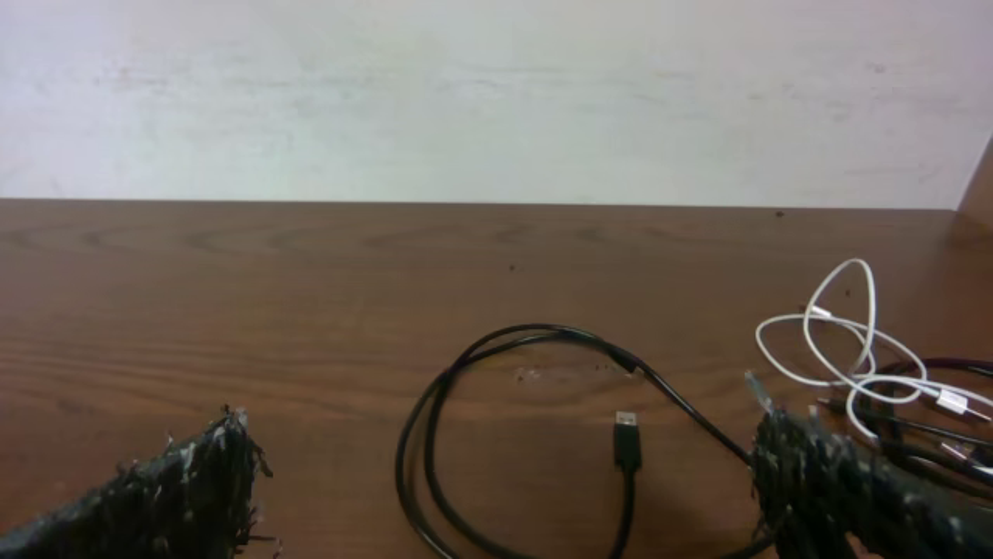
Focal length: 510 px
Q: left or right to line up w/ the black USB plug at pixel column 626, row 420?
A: That's right.
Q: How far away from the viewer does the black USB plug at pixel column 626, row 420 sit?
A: The depth is 32 centimeters.
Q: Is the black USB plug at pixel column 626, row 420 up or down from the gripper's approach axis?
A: Go down.
